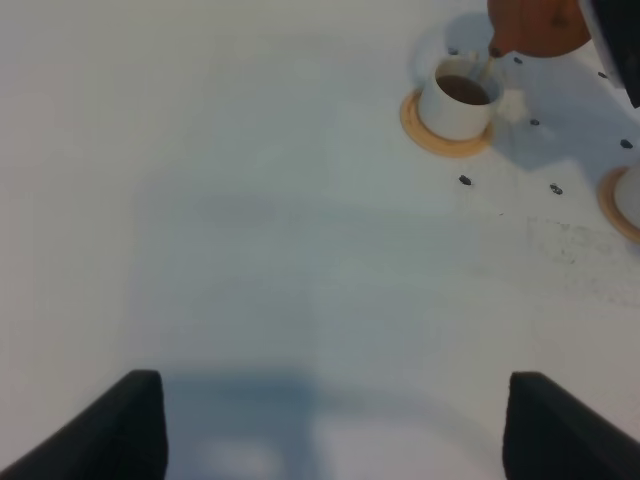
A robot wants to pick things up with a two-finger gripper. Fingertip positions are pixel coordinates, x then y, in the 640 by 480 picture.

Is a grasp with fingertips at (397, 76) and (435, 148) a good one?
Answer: No

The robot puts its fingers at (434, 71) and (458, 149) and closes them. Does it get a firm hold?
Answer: Yes

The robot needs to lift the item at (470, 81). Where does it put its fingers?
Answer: [[400, 101], [506, 118]]

